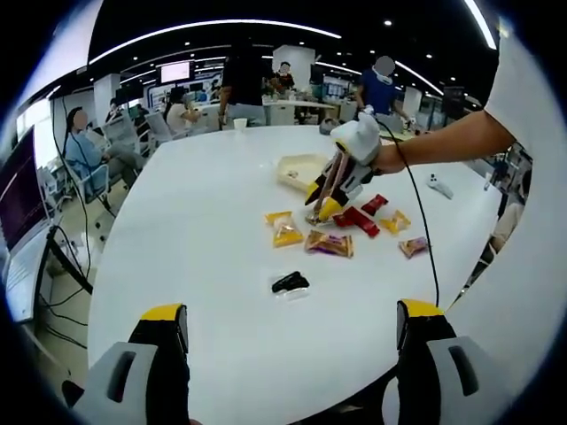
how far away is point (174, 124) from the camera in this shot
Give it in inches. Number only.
66.7
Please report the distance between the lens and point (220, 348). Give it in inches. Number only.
7.0
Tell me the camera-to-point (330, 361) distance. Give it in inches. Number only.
6.8
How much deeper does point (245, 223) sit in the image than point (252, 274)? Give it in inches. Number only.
3.5
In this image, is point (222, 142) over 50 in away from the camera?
No
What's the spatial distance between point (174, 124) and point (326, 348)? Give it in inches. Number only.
93.9
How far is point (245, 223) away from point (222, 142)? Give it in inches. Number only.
23.6
